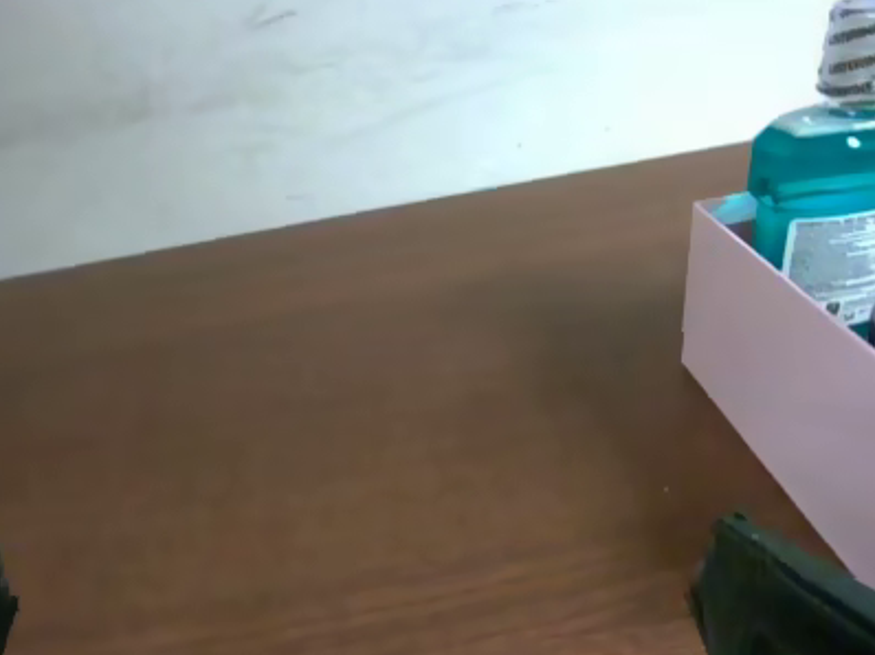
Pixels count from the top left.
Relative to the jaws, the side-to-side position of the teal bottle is 19.3 centimeters right.
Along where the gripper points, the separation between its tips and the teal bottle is 20.2 centimeters.
